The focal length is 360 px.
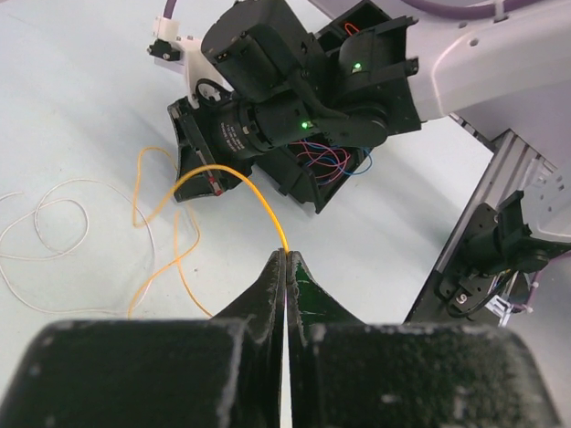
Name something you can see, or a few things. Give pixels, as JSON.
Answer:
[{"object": "orange cable", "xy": [247, 181]}, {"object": "pale looping cable", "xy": [47, 234]}]

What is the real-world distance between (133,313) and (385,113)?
1.068 ft

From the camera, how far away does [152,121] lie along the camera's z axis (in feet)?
1.591

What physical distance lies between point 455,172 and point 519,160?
0.168m

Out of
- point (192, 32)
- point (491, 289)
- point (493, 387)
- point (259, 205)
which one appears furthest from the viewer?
point (192, 32)

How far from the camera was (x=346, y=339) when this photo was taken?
33 millimetres

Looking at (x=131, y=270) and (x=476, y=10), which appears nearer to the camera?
(x=476, y=10)

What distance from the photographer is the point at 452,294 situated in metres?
0.500

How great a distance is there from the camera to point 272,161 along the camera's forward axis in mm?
465

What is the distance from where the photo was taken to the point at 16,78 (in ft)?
1.493

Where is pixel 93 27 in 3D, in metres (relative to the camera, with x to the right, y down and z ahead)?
(-0.282, -0.274, 0.520)

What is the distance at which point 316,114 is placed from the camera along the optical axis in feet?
0.930

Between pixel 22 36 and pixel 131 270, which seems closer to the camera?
pixel 131 270

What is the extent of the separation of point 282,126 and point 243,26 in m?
0.088

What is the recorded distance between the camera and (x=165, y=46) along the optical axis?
13.04 inches

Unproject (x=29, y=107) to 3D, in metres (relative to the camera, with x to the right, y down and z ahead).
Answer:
(-0.321, -0.134, 0.445)

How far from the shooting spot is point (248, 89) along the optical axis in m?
0.281

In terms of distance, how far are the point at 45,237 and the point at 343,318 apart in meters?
0.417
